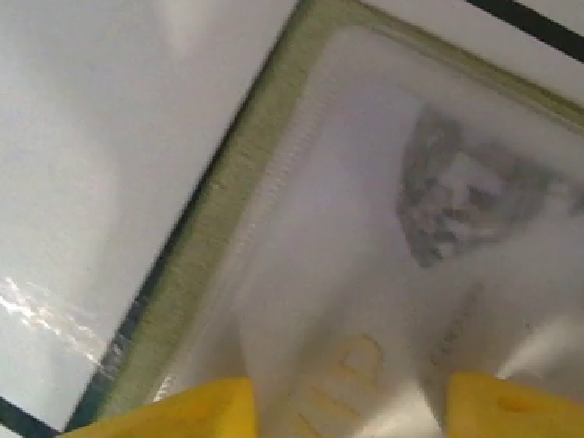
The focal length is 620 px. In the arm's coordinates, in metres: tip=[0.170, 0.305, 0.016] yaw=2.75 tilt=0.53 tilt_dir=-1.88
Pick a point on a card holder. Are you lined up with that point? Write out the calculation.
Card holder: pixel (235, 161)
Where the gripper would land: (349, 407)
Offset right in the picture ≈ -0.018 m
Offset up in the picture ≈ 0.039 m
Picture right, in the arm's axes = (cos(yaw), sin(yaw)) = (cos(2.75), sin(2.75)) = (-0.924, 0.382)
Picture up, in the arm's axes = (-sin(yaw), cos(yaw)) = (-0.382, -0.924)
Move = offset right · picture right + offset up · picture up = -0.018 · (-0.924, 0.382) + 0.039 · (-0.382, -0.924) = (0.002, -0.043) m
Goal = tip + move = (0.170, 0.305) + (0.002, -0.043) = (0.172, 0.262) m
Length of the move = √(0.002² + (-0.043)²) = 0.043 m
Lined up (within 0.02 m)? 0.043 ≥ 0.02, so no
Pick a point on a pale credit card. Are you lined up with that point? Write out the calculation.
Pale credit card: pixel (463, 254)
Where the gripper would land: (349, 407)
Offset right in the picture ≈ 0.017 m
Offset up in the picture ≈ 0.023 m
Picture right, in the arm's axes = (cos(yaw), sin(yaw)) = (cos(2.75), sin(2.75)) = (-0.924, 0.382)
Picture up, in the arm's axes = (-sin(yaw), cos(yaw)) = (-0.382, -0.924)
Move = offset right · picture right + offset up · picture up = 0.017 · (-0.924, 0.382) + 0.023 · (-0.382, -0.924) = (-0.024, -0.015) m
Goal = tip + move = (0.170, 0.305) + (-0.024, -0.015) = (0.146, 0.290) m
Length of the move = √((-0.024)² + (-0.015)²) = 0.028 m
Lined up (within 0.02 m)? 0.028 ≥ 0.02, so no
